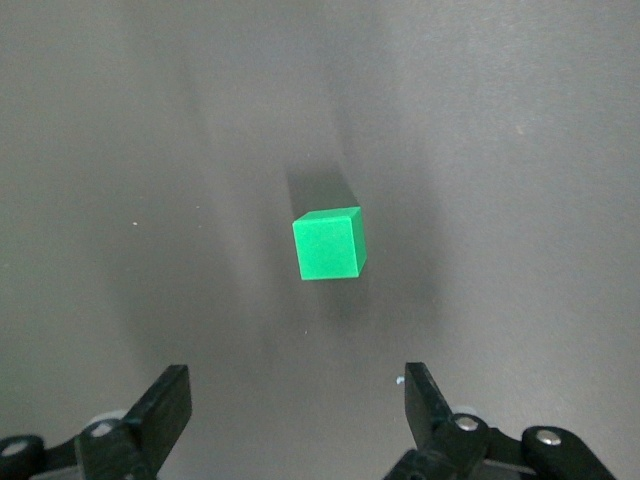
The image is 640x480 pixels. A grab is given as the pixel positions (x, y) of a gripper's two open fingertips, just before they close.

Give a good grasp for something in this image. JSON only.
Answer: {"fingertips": [[290, 242], [381, 236]]}

